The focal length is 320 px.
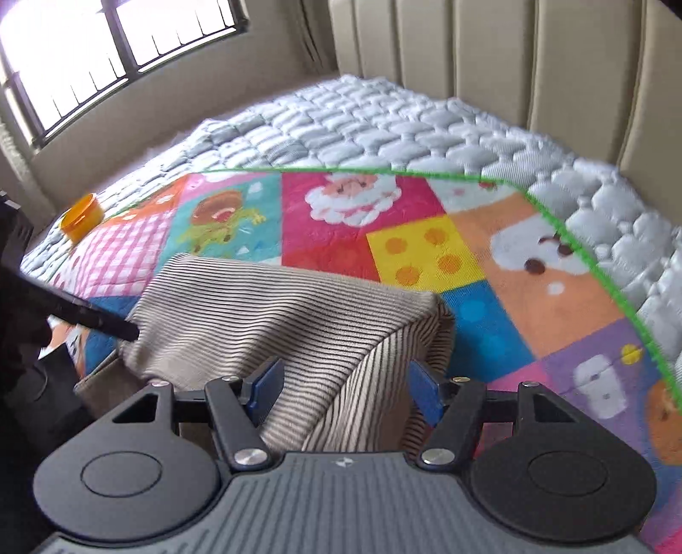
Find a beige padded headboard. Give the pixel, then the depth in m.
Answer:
(533, 64), 0.355 m

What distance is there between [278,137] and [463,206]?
0.42 m

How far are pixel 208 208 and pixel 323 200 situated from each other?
0.19m

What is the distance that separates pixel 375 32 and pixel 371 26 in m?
0.02

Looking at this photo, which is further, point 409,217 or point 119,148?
point 119,148

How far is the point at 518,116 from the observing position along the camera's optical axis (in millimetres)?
452

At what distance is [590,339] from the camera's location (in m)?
0.19

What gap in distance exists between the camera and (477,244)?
0.985ft

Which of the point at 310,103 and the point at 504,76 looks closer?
the point at 504,76

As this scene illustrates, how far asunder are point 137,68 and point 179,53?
0.24 meters

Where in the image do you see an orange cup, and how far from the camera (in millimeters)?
(81,217), 514 millimeters

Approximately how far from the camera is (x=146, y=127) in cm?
129.9

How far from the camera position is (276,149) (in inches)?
21.27

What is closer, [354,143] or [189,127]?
[354,143]

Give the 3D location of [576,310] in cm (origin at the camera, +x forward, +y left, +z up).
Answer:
(21.2, -19.3, -1.8)

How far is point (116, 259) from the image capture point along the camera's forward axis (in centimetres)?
39.9

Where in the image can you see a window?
(107, 51)

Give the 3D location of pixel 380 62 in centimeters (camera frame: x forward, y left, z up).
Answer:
(69.7, -9.9, 60.9)

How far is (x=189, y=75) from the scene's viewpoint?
49.02 inches

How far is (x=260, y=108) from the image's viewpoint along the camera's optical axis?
76.2cm

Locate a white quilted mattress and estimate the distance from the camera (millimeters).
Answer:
[384, 128], 523 millimeters
